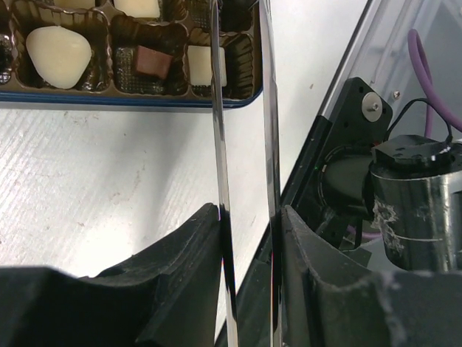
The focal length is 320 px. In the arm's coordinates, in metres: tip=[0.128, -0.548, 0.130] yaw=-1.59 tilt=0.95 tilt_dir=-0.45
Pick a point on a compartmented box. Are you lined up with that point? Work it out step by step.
Compartmented box: at (12, 12)
Going straight down, the gripper lands at: (181, 188)
Gap right in the picture ≈ -0.096 m
Gap up in the picture ≈ 0.093 m
Picture right, in the arm's axes = (cos(yaw), sin(yaw)) = (cos(-1.59), sin(-1.59)) = (-0.019, -1.000)
Picture up, in the arm's axes = (-sin(yaw), cos(yaw)) = (1.000, -0.019)
Move = gap right * picture right + gap up * picture up = -0.096 * (-0.019, -1.000) + 0.093 * (1.000, -0.019) = (0.095, 0.094) m
Goal = tip + move = (0.128, -0.548) + (0.095, 0.094) = (0.223, -0.454) m
Length of the move = sqrt(0.095^2 + 0.094^2) = 0.134 m
Lined up (within 0.02 m)? 0.134 >= 0.02, so no
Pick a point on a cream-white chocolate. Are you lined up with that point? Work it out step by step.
Cream-white chocolate: at (58, 47)
Going straight down, the gripper lands at: (181, 188)
Gap right in the picture ≈ -0.079 m
Gap up in the picture ≈ 0.087 m
Picture right, in the arm's axes = (cos(yaw), sin(yaw)) = (cos(-1.59), sin(-1.59)) = (-0.019, -1.000)
Picture up, in the arm's axes = (-sin(yaw), cos(yaw)) = (1.000, -0.019)
Move = gap right * picture right + gap up * picture up = -0.079 * (-0.019, -1.000) + 0.087 * (1.000, -0.019) = (0.089, 0.077) m
Goal = tip + move = (0.128, -0.548) + (0.089, 0.077) = (0.217, -0.471) m
Length of the move = sqrt(0.089^2 + 0.077^2) = 0.118 m
Lined up (within 0.02 m)? 0.118 >= 0.02, so no
